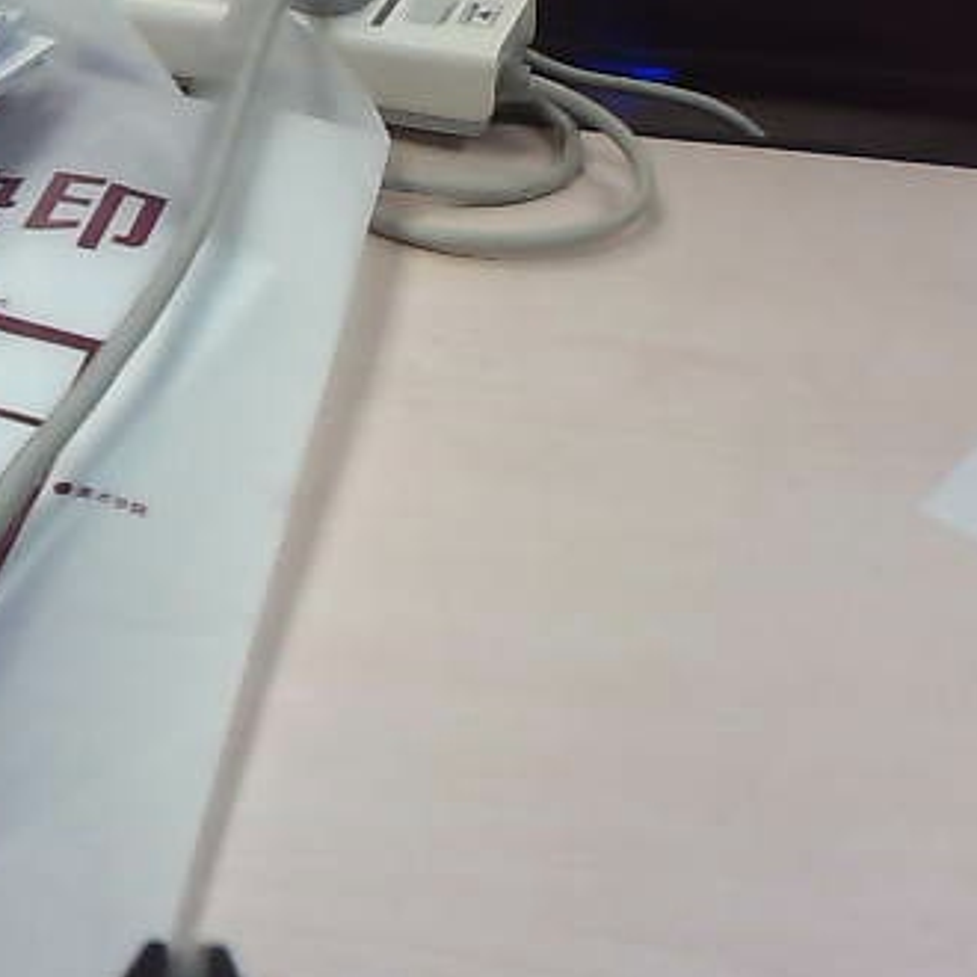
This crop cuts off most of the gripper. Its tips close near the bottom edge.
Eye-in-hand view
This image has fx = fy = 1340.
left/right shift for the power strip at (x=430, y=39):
Right 4.7 cm
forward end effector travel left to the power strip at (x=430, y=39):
42.8 cm
